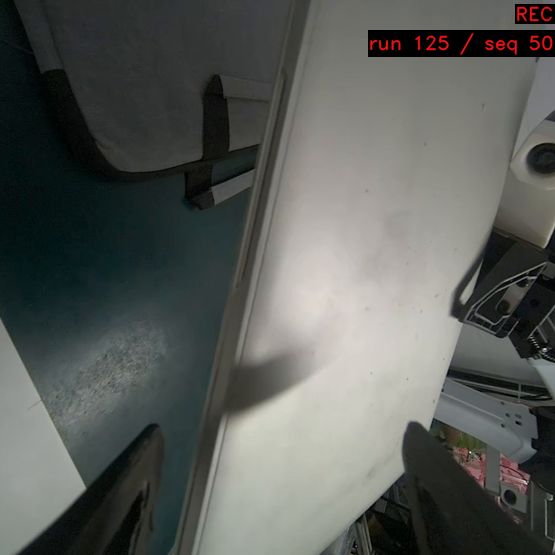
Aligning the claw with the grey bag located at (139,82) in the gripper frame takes 11 cm to the left and 10 cm up.
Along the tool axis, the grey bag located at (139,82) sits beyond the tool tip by 22 cm.
